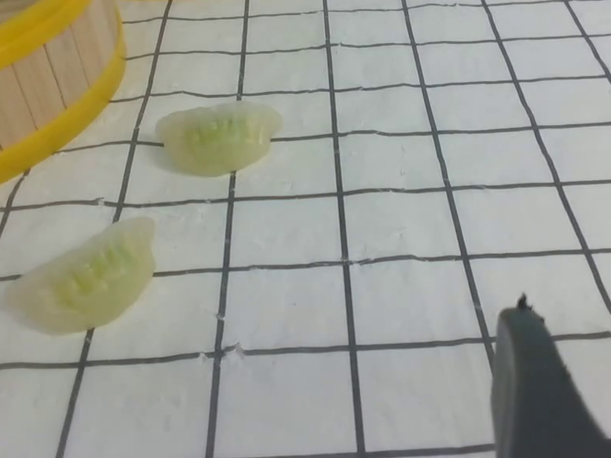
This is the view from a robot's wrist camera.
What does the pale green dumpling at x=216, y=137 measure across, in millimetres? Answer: 31mm
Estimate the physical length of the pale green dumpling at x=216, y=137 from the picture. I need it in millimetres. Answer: 52mm
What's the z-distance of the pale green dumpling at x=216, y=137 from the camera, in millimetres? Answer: 307mm
